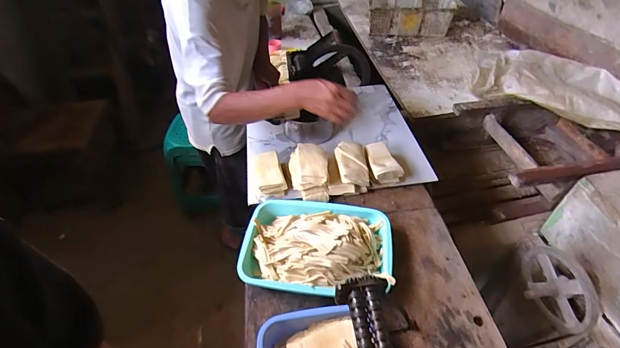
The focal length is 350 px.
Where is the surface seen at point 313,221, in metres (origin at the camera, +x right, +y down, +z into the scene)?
(0.008, 0.104, 0.767)

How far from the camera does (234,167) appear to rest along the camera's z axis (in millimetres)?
1354

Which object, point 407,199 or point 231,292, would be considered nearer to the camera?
point 407,199

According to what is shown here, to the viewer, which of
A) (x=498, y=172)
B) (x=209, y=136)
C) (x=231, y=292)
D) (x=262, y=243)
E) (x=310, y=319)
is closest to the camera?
(x=310, y=319)

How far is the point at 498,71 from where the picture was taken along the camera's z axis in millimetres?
1601

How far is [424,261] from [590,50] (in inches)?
59.41

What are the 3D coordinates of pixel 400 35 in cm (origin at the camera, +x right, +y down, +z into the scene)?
(51.1, -78.6, 197.9)

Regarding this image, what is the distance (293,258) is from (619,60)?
165.8cm

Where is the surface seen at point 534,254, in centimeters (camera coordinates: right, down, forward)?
(57.4, 20.7, 89.4)

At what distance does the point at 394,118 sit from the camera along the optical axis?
1112mm

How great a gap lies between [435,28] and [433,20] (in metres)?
0.05

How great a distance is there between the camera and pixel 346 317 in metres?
0.64

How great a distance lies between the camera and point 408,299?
0.69 metres

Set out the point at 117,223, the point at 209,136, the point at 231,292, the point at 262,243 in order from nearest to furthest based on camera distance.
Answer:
the point at 262,243
the point at 209,136
the point at 231,292
the point at 117,223

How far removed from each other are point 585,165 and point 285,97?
1030 mm

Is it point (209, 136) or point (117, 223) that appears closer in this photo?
point (209, 136)

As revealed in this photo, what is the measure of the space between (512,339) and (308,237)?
752 mm

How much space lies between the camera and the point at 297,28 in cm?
207.8

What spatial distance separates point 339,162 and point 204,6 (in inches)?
20.08

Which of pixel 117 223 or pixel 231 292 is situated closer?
pixel 231 292

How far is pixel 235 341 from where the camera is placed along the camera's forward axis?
5.297ft

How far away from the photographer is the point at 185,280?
5.826 feet

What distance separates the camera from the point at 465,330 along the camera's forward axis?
656 mm
